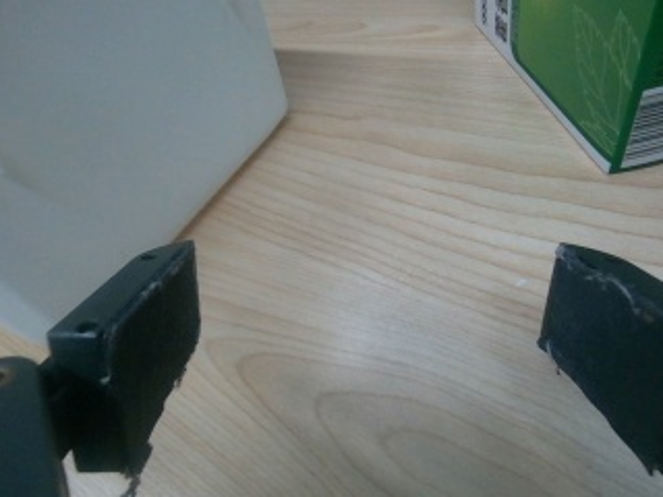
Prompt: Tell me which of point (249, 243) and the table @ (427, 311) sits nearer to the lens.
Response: table @ (427, 311)

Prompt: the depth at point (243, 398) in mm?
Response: 137

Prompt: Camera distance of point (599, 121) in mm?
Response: 158

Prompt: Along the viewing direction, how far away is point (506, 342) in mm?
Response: 131

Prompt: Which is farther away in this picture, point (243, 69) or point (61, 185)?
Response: point (243, 69)

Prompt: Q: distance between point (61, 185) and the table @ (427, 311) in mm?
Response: 120

